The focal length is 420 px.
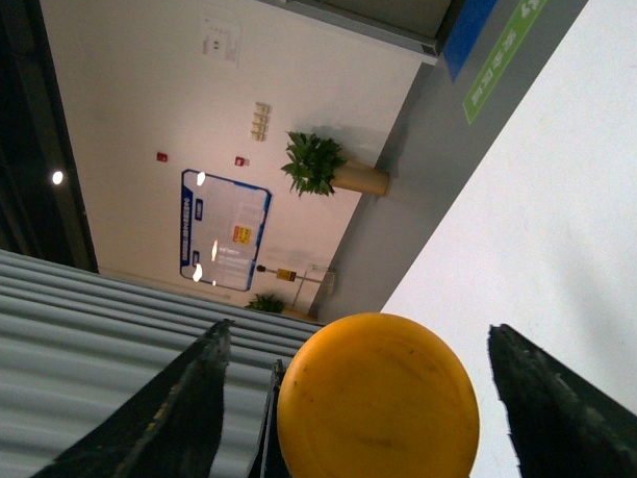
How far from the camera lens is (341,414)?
77mm

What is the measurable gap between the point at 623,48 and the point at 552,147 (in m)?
0.100

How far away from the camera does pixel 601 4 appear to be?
398 millimetres

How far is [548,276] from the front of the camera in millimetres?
382

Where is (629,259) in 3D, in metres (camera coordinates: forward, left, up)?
(0.300, -0.228, -0.015)

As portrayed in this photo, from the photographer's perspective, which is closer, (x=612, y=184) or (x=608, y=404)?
(x=608, y=404)

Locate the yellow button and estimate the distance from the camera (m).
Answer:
(376, 403), 0.078 m

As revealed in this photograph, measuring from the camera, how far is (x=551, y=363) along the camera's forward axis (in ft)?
0.255

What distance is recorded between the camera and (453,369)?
82 millimetres

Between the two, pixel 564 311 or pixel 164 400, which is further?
pixel 564 311

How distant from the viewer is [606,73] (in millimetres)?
368

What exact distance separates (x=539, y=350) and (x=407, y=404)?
1.11 inches

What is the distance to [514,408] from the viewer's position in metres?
0.077

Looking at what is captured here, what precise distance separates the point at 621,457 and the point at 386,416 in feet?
0.118

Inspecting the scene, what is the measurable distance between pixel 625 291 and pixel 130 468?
34.6cm

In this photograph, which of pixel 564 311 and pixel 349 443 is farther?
pixel 564 311

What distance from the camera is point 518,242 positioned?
17.30 inches

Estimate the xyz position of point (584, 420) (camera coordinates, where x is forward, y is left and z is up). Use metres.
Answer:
(0.067, -0.044, -0.030)
